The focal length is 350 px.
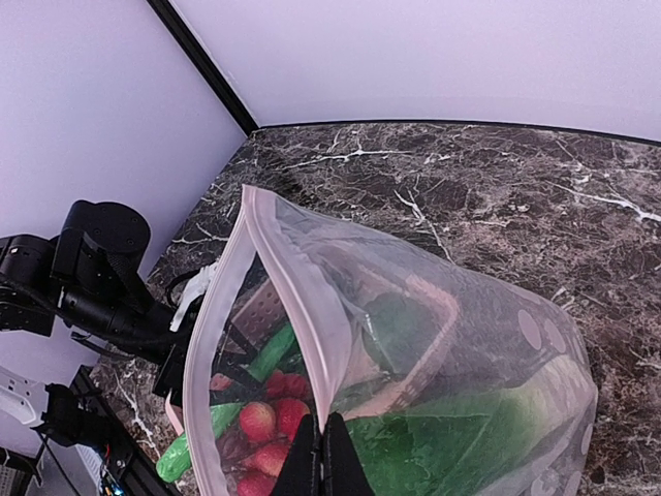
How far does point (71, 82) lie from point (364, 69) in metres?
0.58

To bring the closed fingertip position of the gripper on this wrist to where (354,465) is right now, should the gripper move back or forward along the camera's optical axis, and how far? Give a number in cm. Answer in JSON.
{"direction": "back", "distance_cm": 2.7}

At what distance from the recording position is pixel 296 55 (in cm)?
63.0

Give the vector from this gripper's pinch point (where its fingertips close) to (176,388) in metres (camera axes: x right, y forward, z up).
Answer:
(-0.124, 0.176, -0.067)

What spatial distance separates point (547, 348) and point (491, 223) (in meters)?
0.19

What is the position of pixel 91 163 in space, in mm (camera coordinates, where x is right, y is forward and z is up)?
(-466, 601, 172)

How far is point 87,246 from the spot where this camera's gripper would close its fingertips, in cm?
22.1

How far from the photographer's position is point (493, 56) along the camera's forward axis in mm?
440

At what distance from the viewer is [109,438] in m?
0.47

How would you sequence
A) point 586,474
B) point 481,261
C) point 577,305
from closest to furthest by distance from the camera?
1. point 586,474
2. point 577,305
3. point 481,261

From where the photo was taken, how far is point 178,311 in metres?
0.30

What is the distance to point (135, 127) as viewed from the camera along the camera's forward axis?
0.67 m

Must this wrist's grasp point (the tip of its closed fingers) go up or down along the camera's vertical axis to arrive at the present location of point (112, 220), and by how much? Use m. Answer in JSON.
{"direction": "up", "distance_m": 0.073}

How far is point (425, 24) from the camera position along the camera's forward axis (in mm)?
455

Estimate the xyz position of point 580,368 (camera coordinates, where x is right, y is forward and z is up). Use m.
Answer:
(0.251, 0.264, -0.116)

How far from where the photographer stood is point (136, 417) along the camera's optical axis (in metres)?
0.48

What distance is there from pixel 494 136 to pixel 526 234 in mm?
197

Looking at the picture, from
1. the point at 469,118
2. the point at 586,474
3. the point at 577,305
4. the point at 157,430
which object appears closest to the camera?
the point at 586,474

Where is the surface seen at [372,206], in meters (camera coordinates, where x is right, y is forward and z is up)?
(0.078, 0.528, 0.064)

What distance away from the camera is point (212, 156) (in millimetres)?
841

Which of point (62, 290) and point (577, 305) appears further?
point (577, 305)

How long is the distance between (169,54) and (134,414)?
0.75 metres

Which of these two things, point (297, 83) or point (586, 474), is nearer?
point (586, 474)

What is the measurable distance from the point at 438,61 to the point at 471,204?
0.25m

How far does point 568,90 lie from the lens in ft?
1.34

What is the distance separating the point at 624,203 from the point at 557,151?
5.22 inches

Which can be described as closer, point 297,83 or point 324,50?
point 324,50
